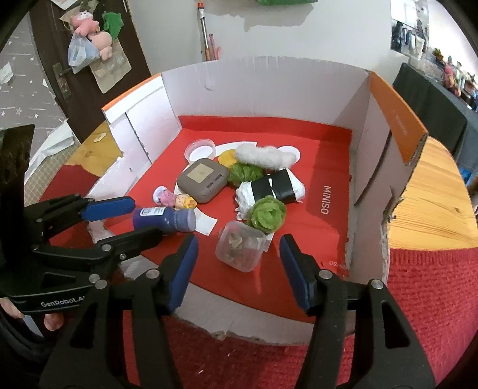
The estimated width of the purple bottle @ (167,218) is 2.4 centimeters.
